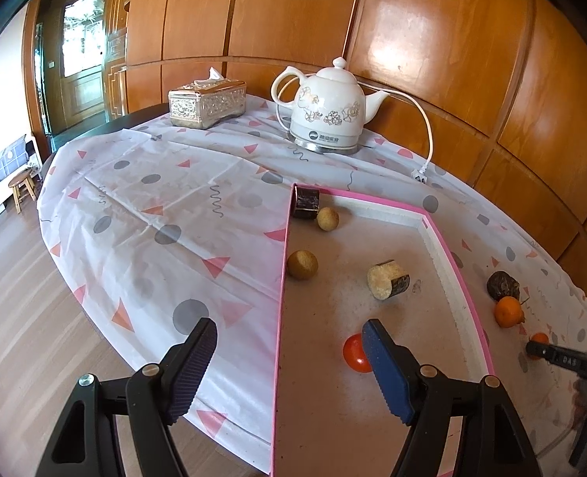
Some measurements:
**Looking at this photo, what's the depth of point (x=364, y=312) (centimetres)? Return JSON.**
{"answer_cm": 19.6}

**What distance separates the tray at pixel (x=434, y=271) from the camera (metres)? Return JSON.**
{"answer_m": 0.249}

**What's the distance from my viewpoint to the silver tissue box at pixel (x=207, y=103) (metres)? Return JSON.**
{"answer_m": 0.442}

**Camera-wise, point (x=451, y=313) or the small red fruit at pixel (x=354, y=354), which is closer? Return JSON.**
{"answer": "small red fruit at pixel (x=354, y=354)"}

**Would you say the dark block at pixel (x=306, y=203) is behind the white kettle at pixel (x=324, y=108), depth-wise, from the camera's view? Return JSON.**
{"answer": false}

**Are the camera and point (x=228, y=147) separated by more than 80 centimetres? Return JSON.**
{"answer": false}

